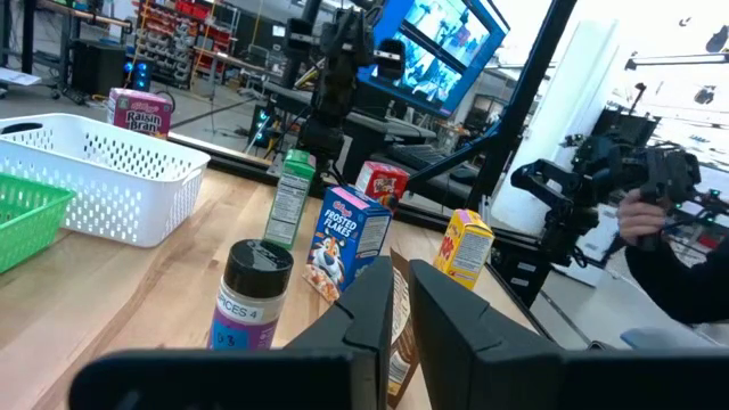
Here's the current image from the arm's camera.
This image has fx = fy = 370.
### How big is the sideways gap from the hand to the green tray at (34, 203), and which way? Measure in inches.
Left: 12.7 inches

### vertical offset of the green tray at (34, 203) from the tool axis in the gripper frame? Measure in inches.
Down: 2.2 inches

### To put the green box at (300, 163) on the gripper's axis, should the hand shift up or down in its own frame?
Down

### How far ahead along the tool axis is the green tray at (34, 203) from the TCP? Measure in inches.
Around 8.8 inches

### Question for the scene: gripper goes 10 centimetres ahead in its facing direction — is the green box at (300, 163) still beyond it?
Yes

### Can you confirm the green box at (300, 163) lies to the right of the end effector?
No

